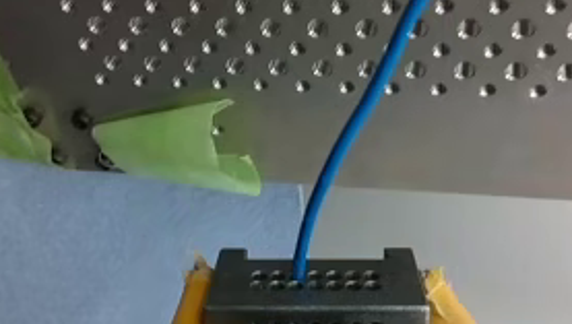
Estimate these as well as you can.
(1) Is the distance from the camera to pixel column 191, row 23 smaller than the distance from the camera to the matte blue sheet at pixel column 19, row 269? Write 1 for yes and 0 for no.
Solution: 1
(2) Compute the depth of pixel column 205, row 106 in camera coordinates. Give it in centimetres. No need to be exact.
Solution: The depth is 31 centimetres.
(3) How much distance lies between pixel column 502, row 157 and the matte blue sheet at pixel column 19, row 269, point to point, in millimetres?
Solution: About 341 millimetres.
